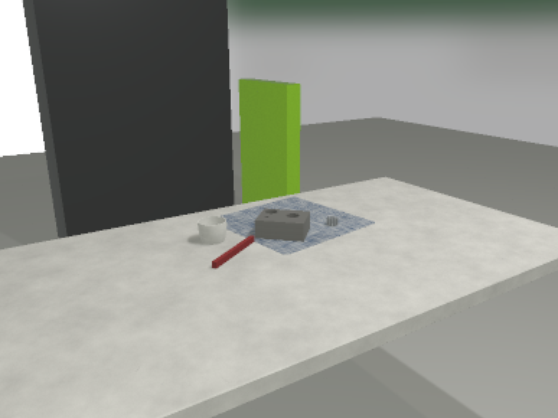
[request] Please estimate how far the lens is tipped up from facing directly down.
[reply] About 72 deg
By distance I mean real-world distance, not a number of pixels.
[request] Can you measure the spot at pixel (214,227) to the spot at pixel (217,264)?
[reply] About 11.1 cm
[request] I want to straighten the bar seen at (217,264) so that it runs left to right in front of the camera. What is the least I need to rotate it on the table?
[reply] About 64 deg
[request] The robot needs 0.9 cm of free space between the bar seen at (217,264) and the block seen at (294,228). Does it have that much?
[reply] Yes
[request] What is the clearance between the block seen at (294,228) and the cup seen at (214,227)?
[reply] About 5.6 cm
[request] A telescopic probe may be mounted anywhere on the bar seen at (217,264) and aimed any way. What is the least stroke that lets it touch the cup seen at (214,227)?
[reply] About 4.3 cm
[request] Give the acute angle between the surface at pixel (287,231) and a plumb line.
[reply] About 0 deg
